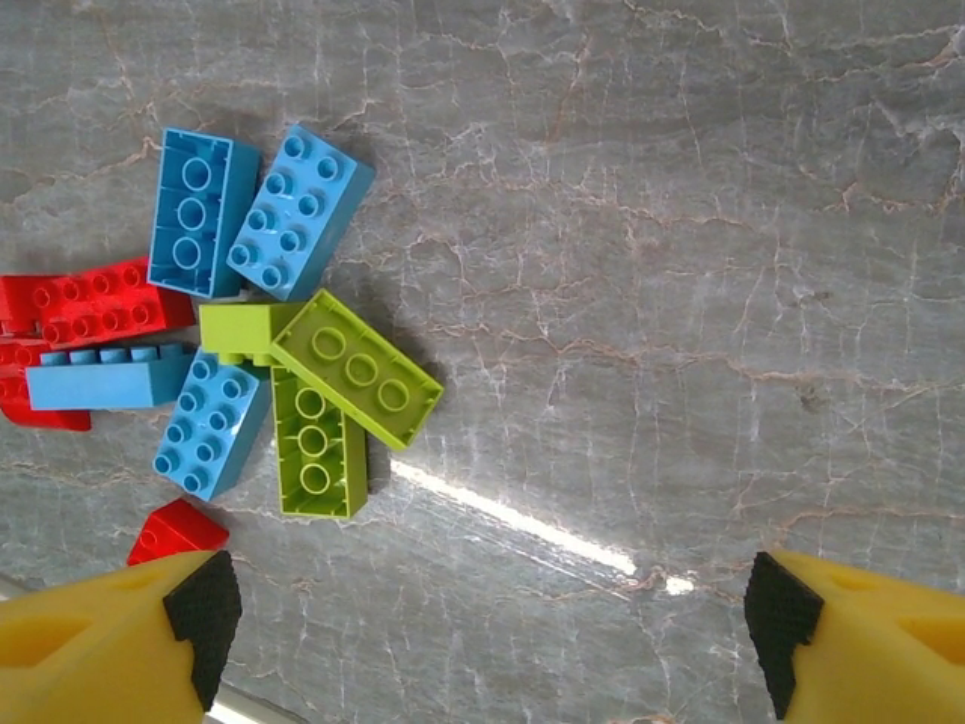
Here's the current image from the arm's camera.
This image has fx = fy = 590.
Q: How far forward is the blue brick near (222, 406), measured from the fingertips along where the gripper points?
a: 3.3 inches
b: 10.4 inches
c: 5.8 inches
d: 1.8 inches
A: c
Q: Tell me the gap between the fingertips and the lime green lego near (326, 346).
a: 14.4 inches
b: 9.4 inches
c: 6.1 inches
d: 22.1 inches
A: c
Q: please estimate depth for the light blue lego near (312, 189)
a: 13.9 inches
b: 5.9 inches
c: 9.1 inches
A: c
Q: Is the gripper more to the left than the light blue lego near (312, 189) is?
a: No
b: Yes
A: a
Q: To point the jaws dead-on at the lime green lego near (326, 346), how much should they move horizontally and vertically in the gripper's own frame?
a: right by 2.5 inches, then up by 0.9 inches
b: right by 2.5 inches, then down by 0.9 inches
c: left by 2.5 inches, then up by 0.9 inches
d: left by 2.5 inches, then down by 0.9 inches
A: d
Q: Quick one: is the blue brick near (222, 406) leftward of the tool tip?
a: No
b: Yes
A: b
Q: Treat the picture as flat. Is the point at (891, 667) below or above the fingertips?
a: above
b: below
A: b
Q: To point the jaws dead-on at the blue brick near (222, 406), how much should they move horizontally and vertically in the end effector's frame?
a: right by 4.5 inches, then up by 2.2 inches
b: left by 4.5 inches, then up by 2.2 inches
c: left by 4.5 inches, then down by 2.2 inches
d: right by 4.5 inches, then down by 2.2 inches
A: c
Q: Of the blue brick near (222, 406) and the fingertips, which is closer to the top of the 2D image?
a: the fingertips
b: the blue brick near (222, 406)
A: b
